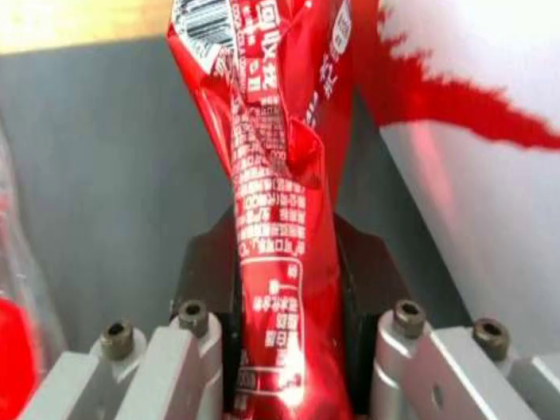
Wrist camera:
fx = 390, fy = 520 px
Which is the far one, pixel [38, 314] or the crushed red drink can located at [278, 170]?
pixel [38, 314]
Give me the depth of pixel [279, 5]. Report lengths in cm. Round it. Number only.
10
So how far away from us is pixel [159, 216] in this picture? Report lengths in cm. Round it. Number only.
16
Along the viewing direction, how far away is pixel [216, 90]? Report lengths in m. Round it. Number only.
0.10
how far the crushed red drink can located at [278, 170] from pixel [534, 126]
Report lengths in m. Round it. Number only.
0.05
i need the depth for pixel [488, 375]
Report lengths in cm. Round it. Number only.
7
